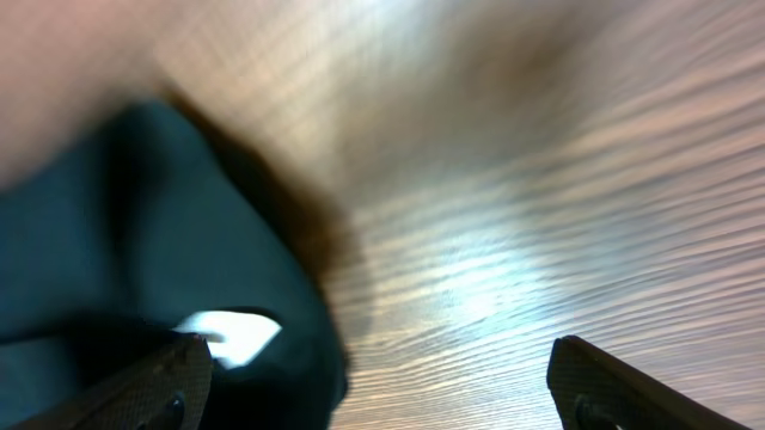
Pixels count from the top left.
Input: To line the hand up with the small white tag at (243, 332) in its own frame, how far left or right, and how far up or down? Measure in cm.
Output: It's 7.2 cm to the left and 7.2 cm down in the gripper's frame.
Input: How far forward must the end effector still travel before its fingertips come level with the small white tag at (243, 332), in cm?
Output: 8.8 cm forward.
